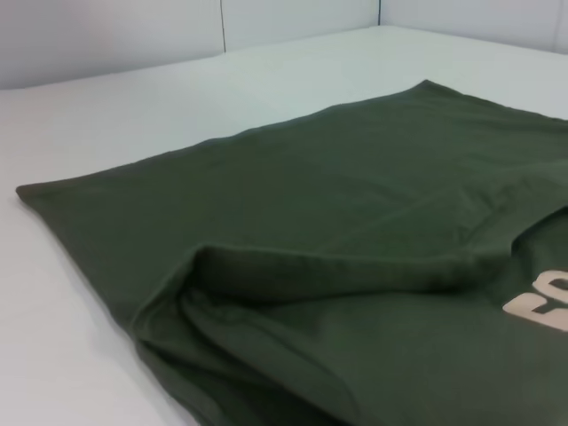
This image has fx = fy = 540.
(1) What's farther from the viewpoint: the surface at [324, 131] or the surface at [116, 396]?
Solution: the surface at [324, 131]
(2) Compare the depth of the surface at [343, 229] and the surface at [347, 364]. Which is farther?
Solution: the surface at [343, 229]
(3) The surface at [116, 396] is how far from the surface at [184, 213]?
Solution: 18.9 cm
